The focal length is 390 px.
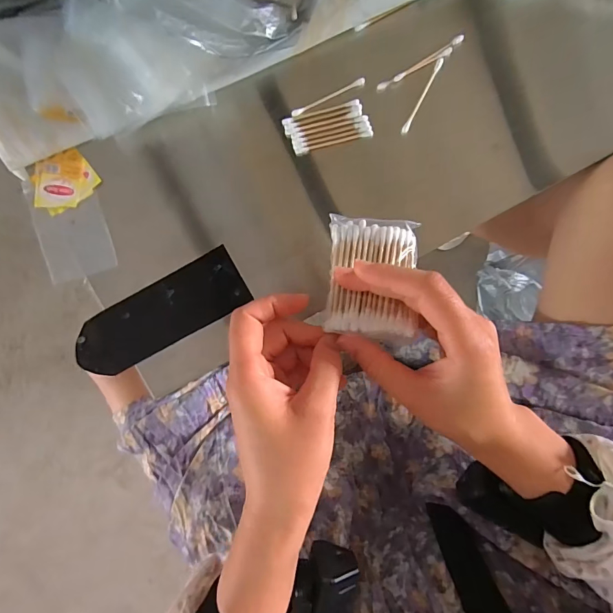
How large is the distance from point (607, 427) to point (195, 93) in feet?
1.457

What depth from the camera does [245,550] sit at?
0.707ft

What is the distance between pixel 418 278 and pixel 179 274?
0.242 meters

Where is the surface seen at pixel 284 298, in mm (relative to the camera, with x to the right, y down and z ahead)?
(-14, -5, 243)

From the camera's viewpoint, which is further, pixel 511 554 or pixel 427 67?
pixel 427 67

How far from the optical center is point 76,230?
37.2 cm

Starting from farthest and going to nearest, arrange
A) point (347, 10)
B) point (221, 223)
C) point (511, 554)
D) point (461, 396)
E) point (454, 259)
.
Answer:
1. point (454, 259)
2. point (221, 223)
3. point (347, 10)
4. point (511, 554)
5. point (461, 396)

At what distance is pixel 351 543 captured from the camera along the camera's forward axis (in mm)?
346

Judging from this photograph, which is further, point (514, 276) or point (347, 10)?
point (514, 276)

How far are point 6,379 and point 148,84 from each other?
0.883 metres

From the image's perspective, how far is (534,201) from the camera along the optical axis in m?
0.444

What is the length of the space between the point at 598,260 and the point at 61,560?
1235 millimetres

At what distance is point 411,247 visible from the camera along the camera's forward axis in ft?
0.843

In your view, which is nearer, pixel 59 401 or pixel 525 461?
pixel 525 461

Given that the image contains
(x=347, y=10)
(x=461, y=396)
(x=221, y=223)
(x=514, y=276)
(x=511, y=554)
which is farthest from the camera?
(x=514, y=276)

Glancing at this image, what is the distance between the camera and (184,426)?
37.8cm

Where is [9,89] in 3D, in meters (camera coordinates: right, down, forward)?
(-0.274, -0.200, 0.358)

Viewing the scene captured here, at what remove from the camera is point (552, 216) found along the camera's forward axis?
423 millimetres

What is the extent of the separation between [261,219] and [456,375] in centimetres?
30.0

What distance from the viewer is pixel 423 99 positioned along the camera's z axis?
35.1 cm

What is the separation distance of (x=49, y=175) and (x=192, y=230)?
0.138 metres

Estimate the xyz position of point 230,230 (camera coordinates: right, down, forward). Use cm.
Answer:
(-8.7, -8.7, 44.0)

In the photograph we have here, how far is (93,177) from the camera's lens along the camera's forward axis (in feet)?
1.204
